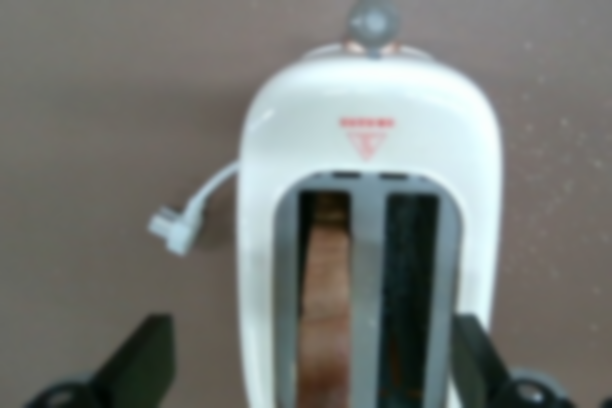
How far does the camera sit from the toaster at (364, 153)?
I'd estimate 21.2 centimeters.
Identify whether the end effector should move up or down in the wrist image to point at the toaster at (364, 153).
Shift up, then it points at the toaster at (364, 153).
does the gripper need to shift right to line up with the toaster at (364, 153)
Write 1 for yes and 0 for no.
1
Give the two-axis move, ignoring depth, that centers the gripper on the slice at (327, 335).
I'd say 0.4 centimeters right and 0.7 centimeters down.
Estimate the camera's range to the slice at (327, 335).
Approximately 16.9 centimeters.
